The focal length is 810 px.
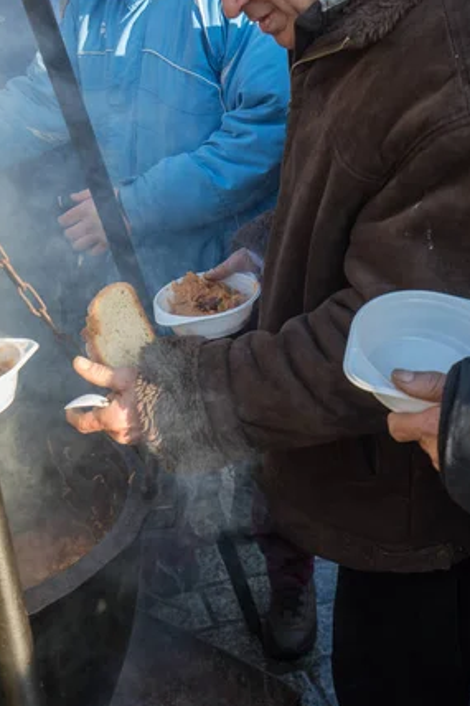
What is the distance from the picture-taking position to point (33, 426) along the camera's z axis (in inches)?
109

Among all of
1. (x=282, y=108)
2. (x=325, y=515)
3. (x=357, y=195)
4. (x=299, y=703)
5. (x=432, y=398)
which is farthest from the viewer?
(x=282, y=108)

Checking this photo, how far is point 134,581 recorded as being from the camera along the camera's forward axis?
2061 mm

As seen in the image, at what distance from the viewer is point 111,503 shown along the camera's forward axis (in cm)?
250

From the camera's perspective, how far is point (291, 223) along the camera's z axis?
6.05 feet

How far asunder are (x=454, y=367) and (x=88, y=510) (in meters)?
1.59

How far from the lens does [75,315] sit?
352cm

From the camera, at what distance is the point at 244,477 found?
3.70 m

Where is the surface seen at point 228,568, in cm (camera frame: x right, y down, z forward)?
(-3, 86, 325)

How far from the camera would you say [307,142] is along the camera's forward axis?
1.78 m

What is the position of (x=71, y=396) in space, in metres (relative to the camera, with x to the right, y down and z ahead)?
(-0.56, 0.15, 2.76)

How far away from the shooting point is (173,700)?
2.53 meters

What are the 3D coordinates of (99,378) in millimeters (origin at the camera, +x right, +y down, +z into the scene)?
(-330, 62, 1960)

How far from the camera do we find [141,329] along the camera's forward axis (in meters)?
2.13

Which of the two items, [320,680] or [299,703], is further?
[320,680]

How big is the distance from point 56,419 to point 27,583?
0.54 meters

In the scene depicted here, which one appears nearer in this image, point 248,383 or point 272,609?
point 248,383

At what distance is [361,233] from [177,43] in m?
1.65

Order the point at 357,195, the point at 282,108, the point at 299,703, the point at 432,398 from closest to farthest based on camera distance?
the point at 432,398, the point at 357,195, the point at 299,703, the point at 282,108

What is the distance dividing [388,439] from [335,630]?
0.63 m

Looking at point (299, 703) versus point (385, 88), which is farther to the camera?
point (299, 703)

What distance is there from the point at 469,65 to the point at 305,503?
110cm

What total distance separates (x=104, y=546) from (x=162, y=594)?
1.77m
